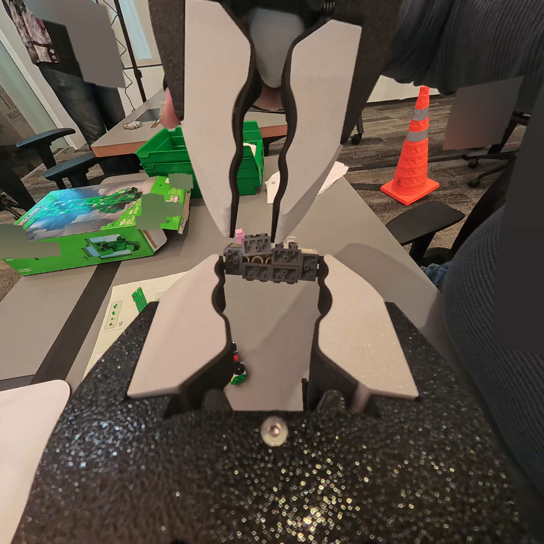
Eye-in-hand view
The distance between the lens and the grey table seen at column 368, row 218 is 52 cm.
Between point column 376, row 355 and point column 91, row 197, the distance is 65 cm.
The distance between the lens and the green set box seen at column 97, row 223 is 43 cm.
